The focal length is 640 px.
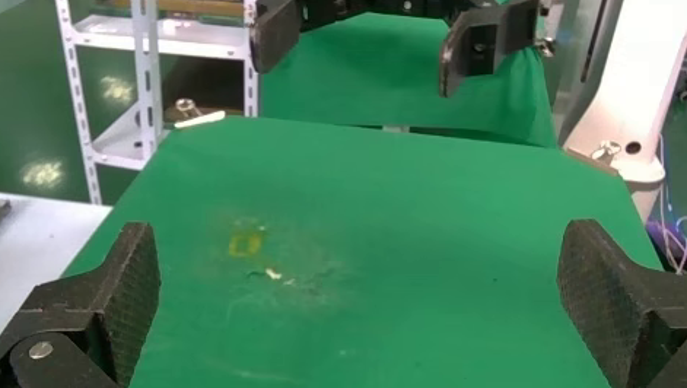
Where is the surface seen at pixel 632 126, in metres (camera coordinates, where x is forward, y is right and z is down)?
(1.718, 0.764, -0.180)

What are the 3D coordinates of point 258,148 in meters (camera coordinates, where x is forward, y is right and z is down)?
(0.799, -0.108, -0.058)

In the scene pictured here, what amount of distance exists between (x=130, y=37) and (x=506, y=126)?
0.841 metres

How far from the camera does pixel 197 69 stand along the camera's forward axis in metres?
2.769

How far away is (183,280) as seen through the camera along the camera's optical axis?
58.6 centimetres

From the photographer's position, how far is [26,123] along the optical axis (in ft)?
8.067

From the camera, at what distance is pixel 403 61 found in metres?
1.306

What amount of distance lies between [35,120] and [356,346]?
7.694 feet

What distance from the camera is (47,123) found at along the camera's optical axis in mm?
2469

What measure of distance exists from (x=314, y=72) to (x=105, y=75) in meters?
1.789

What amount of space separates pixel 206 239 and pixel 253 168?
146 millimetres

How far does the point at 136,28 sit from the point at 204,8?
0.823 metres

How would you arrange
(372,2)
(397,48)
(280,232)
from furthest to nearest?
(397,48) → (280,232) → (372,2)

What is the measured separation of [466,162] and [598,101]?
107.1cm

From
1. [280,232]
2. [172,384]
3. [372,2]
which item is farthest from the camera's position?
[280,232]

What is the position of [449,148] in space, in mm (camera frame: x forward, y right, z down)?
(838, 138, -60)

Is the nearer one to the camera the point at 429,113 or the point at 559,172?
the point at 559,172

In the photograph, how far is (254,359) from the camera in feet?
1.690

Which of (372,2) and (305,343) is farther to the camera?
(305,343)

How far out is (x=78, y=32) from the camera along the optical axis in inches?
55.36

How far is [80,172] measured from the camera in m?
2.192

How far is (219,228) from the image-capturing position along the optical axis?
656mm

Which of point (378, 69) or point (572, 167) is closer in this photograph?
point (572, 167)
